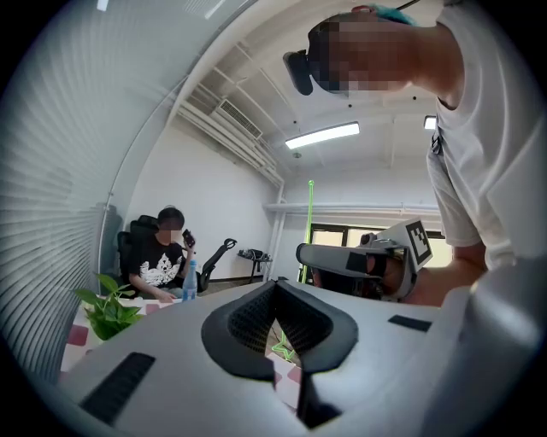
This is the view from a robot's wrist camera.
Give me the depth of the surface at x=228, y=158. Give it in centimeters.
266 cm

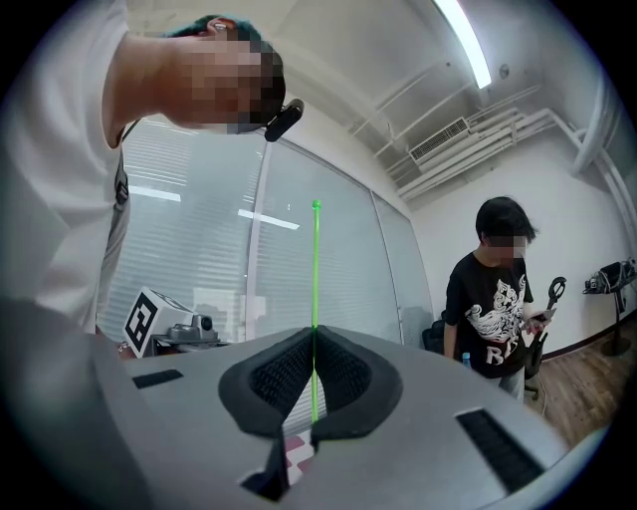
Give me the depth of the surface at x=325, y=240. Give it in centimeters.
86 cm

